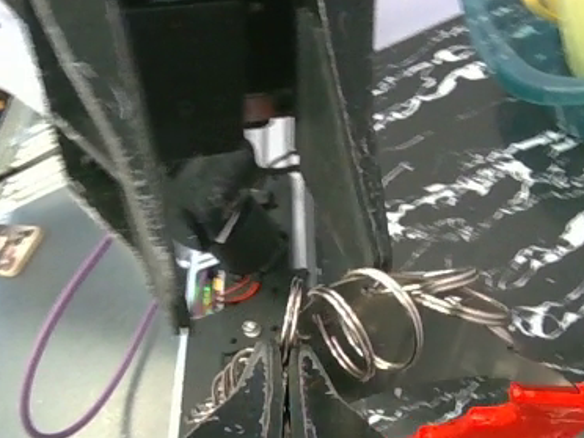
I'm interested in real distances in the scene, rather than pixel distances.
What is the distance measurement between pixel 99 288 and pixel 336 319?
1.907 feet

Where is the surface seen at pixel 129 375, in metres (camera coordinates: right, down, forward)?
(-0.152, 0.147, 0.565)

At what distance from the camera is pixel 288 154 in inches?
25.26

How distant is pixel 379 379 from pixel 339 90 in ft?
0.247

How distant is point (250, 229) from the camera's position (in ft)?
1.693

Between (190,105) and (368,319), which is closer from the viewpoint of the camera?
(368,319)

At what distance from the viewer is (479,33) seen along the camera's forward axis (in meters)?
0.504

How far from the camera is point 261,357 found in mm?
130

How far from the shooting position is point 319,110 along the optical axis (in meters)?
0.172

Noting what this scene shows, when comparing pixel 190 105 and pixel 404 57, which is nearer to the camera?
pixel 190 105

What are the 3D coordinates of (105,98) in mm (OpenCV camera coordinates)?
(-43, -28, 146)

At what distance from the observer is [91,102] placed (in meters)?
0.148

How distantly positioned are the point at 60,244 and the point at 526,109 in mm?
554

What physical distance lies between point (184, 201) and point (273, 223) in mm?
104

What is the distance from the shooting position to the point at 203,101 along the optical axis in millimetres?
194

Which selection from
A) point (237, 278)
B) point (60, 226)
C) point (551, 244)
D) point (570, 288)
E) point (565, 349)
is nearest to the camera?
point (565, 349)

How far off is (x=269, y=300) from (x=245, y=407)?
1.407 feet

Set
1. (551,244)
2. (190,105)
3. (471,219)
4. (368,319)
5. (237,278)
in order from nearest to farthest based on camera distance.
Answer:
(368,319), (190,105), (551,244), (471,219), (237,278)

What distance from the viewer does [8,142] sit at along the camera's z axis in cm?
104.7

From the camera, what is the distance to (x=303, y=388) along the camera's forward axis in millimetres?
110

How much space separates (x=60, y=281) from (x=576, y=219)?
1.814ft

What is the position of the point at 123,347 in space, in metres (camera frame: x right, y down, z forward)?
(-0.165, 0.126, 0.591)
